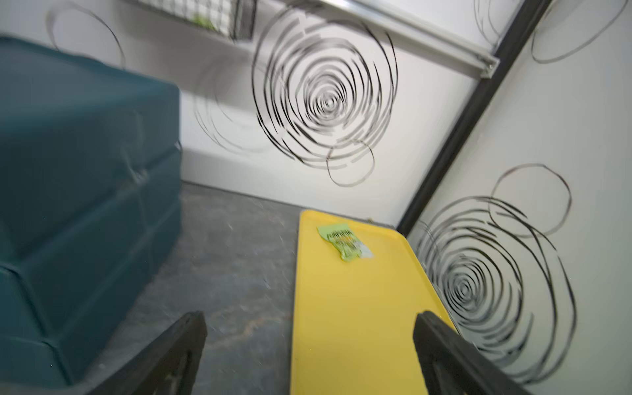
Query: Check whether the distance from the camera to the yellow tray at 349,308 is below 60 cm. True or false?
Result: True.
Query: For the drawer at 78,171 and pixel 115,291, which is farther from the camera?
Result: Farther: pixel 115,291
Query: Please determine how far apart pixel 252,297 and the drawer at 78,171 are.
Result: They're about 24.2 cm apart.
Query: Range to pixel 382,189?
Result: It's 59.6 cm away.
